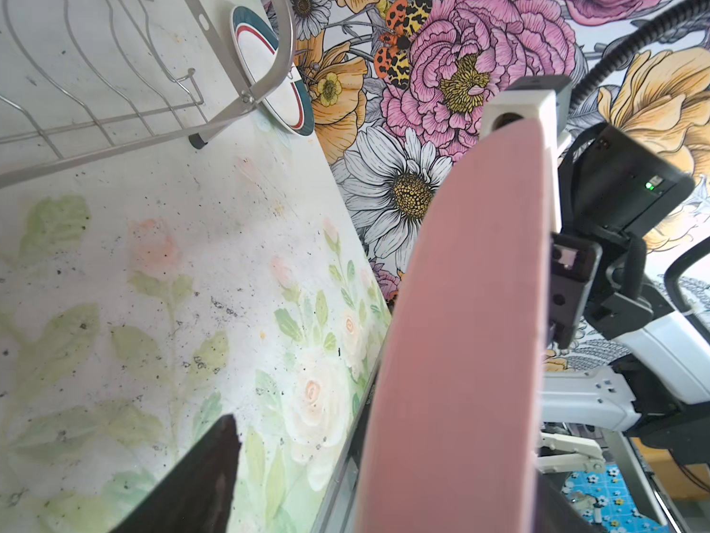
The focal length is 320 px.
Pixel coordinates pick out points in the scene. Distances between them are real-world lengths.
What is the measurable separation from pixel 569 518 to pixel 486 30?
0.73 meters

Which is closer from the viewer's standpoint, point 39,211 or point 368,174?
point 39,211

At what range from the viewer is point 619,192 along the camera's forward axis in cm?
21.7

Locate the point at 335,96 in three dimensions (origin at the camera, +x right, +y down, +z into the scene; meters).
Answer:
(-0.044, -0.357, 0.703)

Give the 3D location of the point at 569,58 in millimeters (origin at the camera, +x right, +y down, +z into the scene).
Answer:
(390, -354, 562)

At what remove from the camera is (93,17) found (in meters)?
0.27

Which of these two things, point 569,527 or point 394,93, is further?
point 394,93

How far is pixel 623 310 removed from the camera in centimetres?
26.3

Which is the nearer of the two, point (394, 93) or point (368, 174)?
point (394, 93)

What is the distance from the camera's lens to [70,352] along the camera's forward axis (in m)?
0.19

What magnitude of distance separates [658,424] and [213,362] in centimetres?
50.5

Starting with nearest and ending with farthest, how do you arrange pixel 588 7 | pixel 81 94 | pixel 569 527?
pixel 569 527
pixel 81 94
pixel 588 7

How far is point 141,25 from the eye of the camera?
310 mm

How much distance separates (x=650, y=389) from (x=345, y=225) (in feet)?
1.63

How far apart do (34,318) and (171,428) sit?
10.4 centimetres

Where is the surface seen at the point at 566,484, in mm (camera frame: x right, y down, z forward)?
(768, 735, 1184)

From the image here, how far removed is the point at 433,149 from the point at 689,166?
448 millimetres

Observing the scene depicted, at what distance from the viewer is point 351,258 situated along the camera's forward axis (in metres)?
0.61

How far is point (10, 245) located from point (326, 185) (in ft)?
1.57

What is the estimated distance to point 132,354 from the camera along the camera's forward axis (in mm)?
219

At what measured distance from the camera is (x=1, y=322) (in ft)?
0.55

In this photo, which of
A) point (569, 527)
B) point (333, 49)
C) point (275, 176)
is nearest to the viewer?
point (569, 527)

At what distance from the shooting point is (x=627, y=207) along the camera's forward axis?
22.0 centimetres
